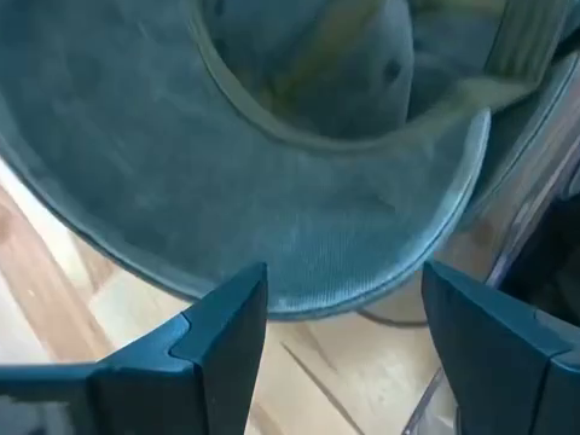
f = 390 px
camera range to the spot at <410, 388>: 21.3 centimeters
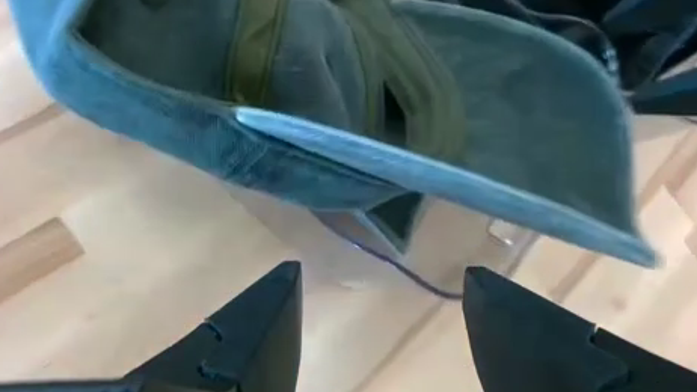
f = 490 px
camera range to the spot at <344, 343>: 29.3 centimeters
